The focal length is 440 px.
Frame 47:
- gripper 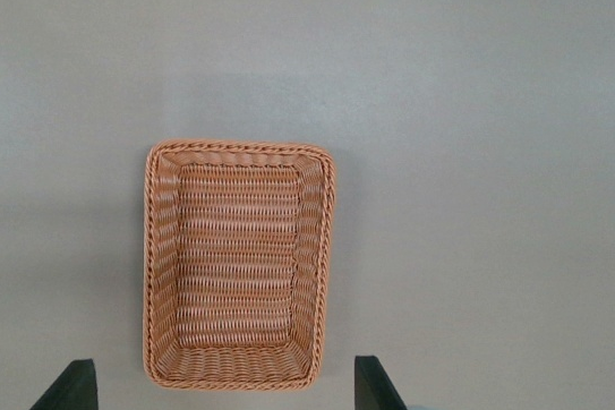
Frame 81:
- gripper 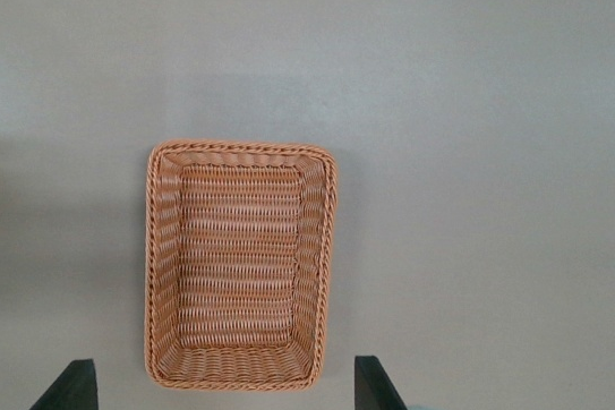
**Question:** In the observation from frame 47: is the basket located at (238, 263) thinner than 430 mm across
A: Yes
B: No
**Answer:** A: Yes

